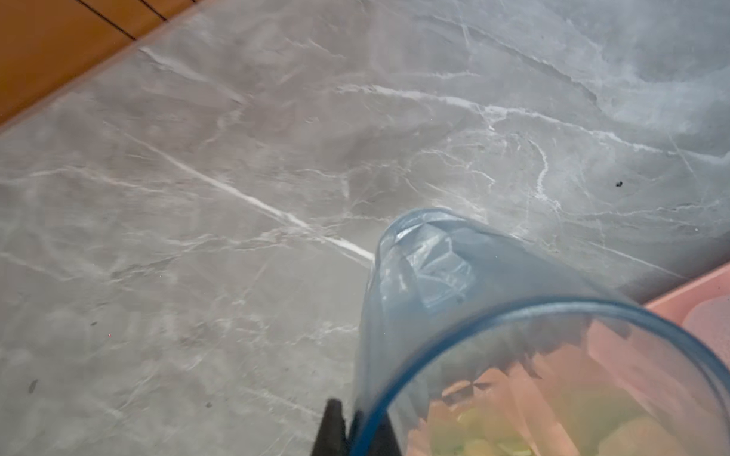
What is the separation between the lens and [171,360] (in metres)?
0.34

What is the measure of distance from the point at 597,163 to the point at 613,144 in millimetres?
17

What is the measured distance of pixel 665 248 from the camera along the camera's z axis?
0.27 meters

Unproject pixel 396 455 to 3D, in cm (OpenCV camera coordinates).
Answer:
(0.6, 4.0, 7.9)

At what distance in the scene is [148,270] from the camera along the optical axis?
0.34 metres

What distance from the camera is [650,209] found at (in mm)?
275

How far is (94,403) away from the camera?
34.7 centimetres

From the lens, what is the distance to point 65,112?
37.4 centimetres

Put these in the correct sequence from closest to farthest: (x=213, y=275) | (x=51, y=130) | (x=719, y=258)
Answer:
(x=719, y=258) < (x=213, y=275) < (x=51, y=130)

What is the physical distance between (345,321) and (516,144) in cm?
17.7

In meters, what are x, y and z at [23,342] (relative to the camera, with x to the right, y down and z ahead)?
(-0.309, 0.096, 0.365)

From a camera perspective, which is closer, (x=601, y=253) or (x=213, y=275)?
(x=601, y=253)

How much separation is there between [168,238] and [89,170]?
0.11 meters

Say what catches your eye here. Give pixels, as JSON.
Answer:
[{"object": "pale blue glass", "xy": [511, 340]}]

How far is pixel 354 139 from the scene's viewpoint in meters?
0.32

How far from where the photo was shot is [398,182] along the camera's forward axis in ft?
1.01

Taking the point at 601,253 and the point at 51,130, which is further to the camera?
the point at 51,130

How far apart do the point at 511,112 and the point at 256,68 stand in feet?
0.70
